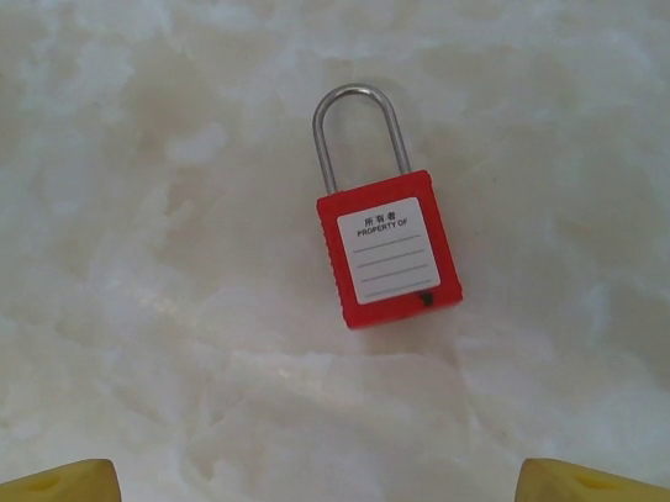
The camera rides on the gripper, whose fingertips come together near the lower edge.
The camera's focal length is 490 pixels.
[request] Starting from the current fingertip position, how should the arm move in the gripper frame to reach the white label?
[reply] right by 2.2 cm, up by 2.1 cm and forward by 8.2 cm
